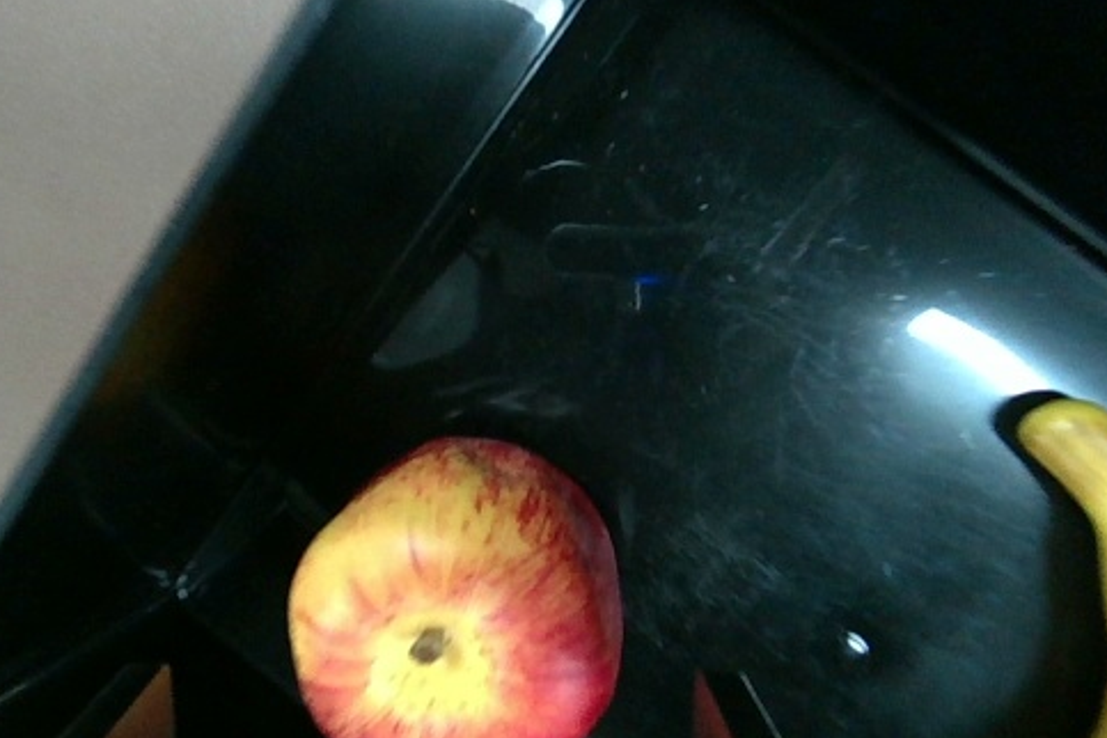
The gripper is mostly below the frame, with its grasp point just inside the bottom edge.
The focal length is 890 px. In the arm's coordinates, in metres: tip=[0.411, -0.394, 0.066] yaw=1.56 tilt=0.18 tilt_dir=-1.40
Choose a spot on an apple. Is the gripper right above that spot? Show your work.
Apple: pixel (452, 606)
Spot straight below the gripper: (438, 709)
Error right in the picture ~ 0.003 m
Error up in the picture ~ 0.021 m
Picture right, in the arm's axes = (cos(yaw), sin(yaw)) = (cos(1.56), sin(1.56)) = (0.011, 1.000)
Picture up, in the arm's axes = (-sin(yaw), cos(yaw)) = (-1.000, 0.011)
Move = error right * picture right + error up * picture up = 0.003 * (0.011, 1.000) + 0.021 * (-1.000, 0.011) = (-0.021, 0.003) m
Target = tip + move = (0.411, -0.394) + (-0.021, 0.003) = (0.390, -0.391) m
Length of the move = sqrt((-0.021)**2 + 0.003**2) = 0.021 m
Lined up (within 0.02 m)? 0.021 >= 0.02, so no
